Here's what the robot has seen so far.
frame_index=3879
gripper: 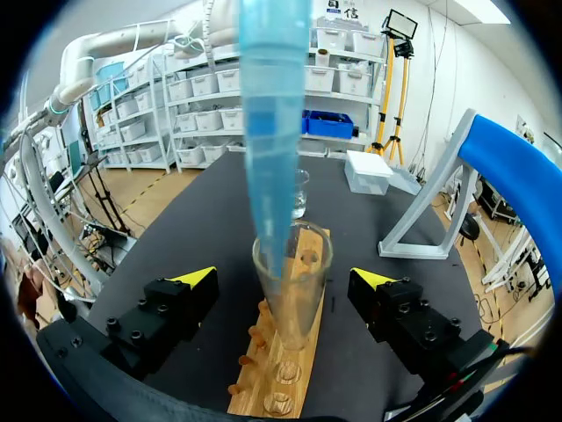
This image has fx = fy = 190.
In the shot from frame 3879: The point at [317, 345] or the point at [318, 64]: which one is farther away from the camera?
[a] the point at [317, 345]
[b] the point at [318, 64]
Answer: b
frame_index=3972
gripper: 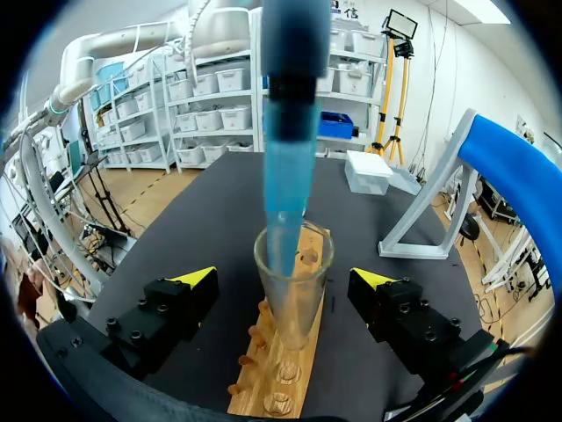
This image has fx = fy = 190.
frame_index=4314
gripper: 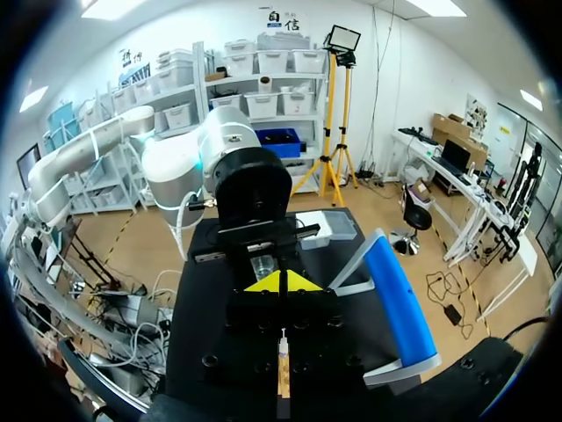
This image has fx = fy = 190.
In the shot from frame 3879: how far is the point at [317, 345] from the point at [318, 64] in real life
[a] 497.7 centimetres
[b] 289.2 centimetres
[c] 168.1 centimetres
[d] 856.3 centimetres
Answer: c
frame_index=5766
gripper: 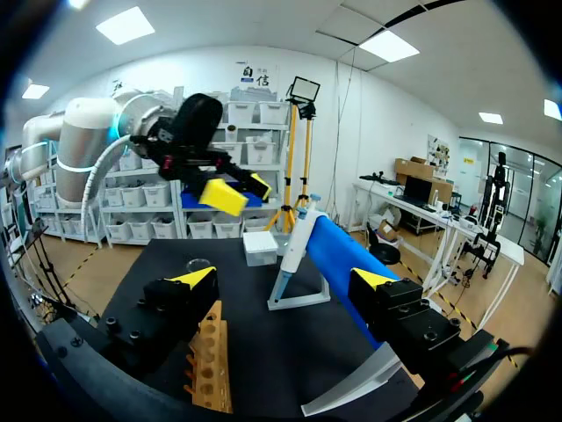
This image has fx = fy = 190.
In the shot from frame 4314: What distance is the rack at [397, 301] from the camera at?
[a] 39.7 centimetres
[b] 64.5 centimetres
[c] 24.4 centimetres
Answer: c
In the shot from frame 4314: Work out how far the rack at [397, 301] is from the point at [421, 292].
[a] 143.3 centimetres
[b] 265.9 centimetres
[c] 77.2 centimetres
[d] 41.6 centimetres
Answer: a
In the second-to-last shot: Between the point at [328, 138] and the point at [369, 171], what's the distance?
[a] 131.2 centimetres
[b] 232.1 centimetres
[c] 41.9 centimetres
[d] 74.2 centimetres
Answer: a
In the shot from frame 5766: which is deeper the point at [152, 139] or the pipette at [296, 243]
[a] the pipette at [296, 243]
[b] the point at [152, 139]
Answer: a
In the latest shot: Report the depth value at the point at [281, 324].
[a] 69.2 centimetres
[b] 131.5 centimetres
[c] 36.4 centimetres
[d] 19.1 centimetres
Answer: c
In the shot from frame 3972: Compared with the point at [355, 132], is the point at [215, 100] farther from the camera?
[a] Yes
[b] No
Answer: a
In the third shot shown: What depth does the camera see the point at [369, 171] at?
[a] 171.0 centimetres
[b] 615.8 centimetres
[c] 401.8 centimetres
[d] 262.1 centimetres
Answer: d
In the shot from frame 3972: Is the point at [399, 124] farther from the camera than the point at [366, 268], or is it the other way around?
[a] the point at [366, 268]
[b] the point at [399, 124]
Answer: b
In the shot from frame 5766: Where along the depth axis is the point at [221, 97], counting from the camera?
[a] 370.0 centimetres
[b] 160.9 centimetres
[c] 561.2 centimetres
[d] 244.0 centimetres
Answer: b
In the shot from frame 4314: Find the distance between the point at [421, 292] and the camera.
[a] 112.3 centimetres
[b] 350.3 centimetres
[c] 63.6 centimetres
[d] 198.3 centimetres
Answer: a
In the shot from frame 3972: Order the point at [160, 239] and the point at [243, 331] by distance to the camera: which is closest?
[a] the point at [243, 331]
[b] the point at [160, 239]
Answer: a
